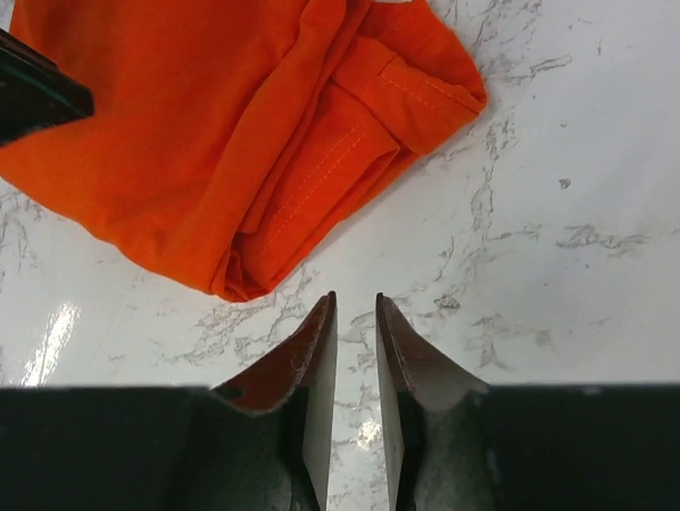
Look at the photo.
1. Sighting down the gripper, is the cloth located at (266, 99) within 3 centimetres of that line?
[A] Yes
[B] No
B
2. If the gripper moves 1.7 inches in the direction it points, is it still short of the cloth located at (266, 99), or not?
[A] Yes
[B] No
A
